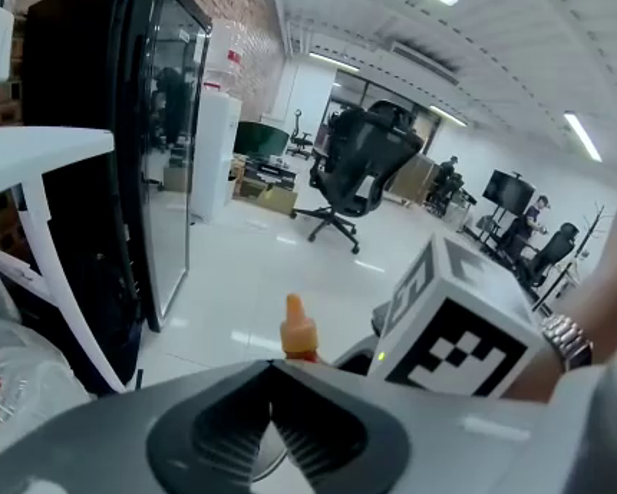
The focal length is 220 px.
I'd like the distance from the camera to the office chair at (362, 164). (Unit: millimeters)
1388 millimeters
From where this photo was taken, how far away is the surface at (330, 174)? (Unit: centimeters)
155.6 centimeters
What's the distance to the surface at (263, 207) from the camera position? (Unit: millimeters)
1907 millimeters
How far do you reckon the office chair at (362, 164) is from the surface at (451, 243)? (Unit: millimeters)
1397 millimeters
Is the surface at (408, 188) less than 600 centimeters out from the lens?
Yep
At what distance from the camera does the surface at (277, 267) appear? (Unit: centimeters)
126.4 centimeters
